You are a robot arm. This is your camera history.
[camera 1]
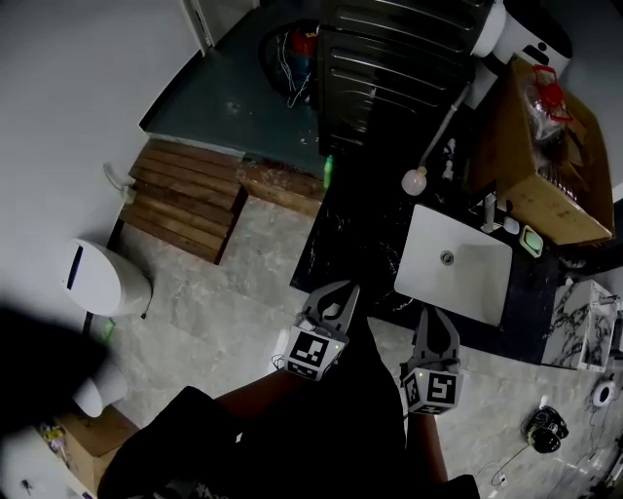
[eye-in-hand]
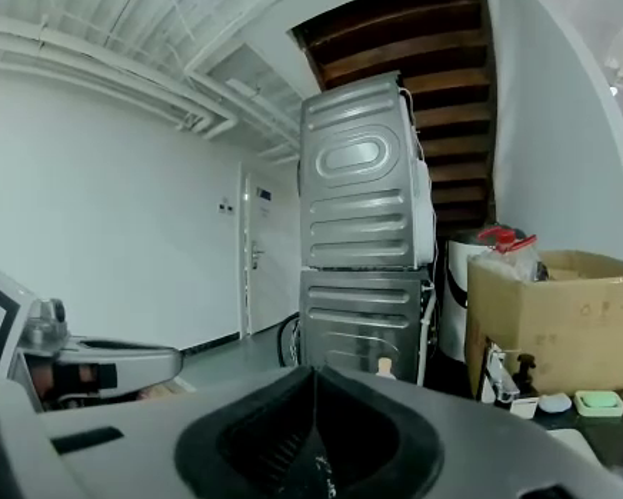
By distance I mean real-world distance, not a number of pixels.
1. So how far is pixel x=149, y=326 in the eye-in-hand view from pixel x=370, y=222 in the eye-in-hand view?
196cm
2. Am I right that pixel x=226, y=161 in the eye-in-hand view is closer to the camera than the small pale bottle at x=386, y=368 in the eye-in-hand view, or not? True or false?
False
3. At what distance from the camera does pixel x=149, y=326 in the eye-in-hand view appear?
156cm
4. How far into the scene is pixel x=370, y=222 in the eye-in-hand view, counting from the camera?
79cm
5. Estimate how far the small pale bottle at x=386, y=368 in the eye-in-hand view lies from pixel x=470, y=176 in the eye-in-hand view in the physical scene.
198cm
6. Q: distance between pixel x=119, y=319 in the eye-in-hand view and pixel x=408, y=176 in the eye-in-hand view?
217cm
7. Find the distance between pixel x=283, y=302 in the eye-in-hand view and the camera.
299cm
